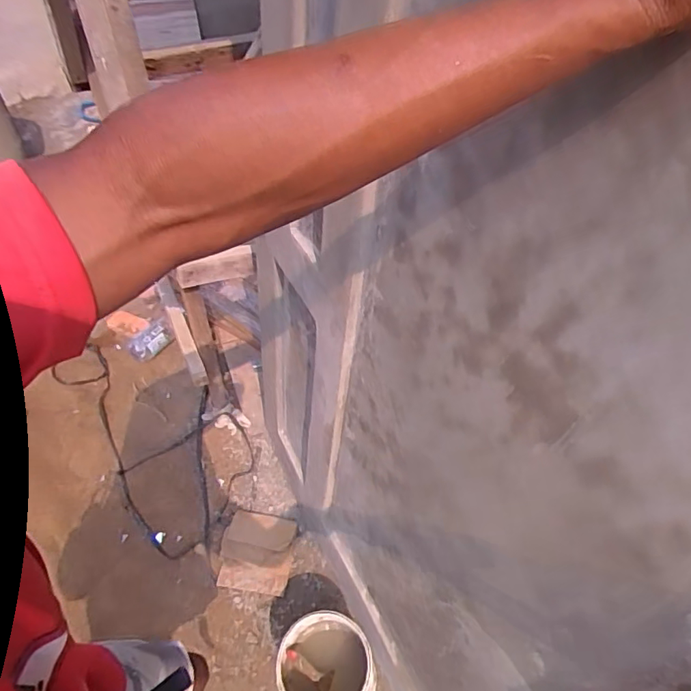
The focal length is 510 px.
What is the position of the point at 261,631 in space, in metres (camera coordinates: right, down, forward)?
(-0.183, 0.627, 1.108)

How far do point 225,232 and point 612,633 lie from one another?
0.450 meters

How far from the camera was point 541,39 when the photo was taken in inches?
8.83

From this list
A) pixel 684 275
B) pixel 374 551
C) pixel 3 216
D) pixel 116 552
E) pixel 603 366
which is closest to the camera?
pixel 3 216

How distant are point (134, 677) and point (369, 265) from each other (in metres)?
0.590

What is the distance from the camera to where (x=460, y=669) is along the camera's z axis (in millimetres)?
723

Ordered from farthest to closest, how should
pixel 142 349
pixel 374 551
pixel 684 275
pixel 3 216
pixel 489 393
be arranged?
pixel 142 349 → pixel 374 551 → pixel 489 393 → pixel 684 275 → pixel 3 216

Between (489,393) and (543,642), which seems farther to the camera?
(543,642)

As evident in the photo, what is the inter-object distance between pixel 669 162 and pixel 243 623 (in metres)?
1.173

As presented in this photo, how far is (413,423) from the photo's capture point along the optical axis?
63.1cm

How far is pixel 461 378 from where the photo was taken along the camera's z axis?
0.507 metres

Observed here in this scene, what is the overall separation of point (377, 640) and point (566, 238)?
0.987 meters

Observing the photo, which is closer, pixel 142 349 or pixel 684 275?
pixel 684 275

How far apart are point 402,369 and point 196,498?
85.1cm

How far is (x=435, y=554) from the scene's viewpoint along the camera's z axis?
69.1 centimetres

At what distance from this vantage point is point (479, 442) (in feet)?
1.668

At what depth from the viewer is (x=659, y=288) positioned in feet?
0.979

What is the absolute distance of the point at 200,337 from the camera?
1171 millimetres

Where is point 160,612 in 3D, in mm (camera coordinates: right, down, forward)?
(-409, 588, 1117)

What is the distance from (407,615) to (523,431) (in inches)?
21.86

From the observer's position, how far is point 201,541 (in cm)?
119.4

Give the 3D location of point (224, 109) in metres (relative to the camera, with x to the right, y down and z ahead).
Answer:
(-0.052, -0.102, 0.218)

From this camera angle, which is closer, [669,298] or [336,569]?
[669,298]
